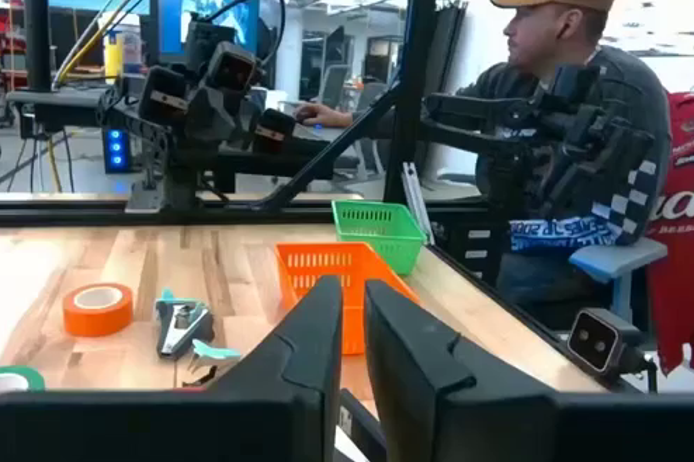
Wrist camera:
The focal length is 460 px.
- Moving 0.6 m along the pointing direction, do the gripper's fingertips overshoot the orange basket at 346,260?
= Yes
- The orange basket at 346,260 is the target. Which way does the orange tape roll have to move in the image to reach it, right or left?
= right
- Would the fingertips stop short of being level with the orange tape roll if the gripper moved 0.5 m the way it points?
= No
